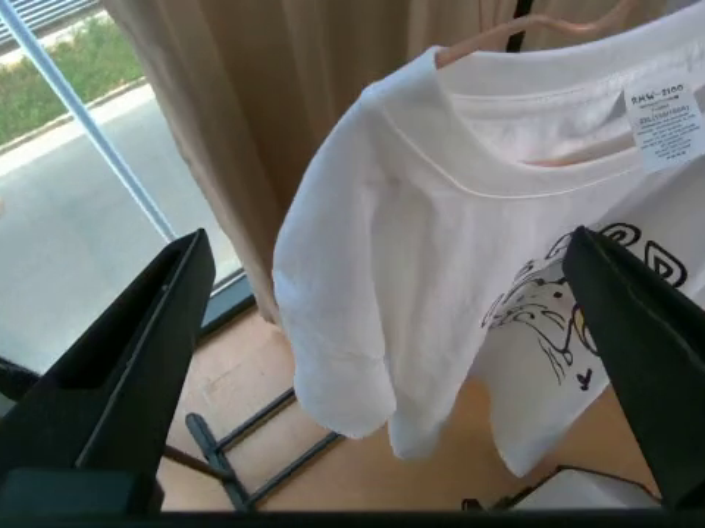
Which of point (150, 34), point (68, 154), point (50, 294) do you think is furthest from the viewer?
point (50, 294)

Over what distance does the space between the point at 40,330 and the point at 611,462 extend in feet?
4.751

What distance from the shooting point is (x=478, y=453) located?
3.940 feet

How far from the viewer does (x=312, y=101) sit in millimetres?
802

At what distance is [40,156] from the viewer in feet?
2.909

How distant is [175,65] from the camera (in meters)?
0.581

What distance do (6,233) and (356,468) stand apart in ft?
3.080

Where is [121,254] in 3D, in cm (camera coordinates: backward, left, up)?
(-116.0, 55.4, 2.4)

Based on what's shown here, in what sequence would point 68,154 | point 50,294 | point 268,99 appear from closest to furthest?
point 268,99 → point 68,154 → point 50,294

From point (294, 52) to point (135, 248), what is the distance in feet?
2.278

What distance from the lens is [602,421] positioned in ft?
4.040

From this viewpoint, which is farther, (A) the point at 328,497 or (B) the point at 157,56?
(A) the point at 328,497

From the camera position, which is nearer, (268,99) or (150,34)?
(150,34)

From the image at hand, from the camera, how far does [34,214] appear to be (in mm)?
964

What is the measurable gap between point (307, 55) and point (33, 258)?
754 millimetres

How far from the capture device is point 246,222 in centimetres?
85.6

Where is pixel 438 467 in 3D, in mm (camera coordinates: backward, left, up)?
(-1188, -215, -505)

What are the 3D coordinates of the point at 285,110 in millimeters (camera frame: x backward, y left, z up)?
(-772, 106, 247)

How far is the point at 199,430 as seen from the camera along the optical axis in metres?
1.264

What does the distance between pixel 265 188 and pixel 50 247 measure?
1.721 feet

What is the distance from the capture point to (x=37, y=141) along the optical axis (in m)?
0.865

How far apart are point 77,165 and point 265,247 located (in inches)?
15.62
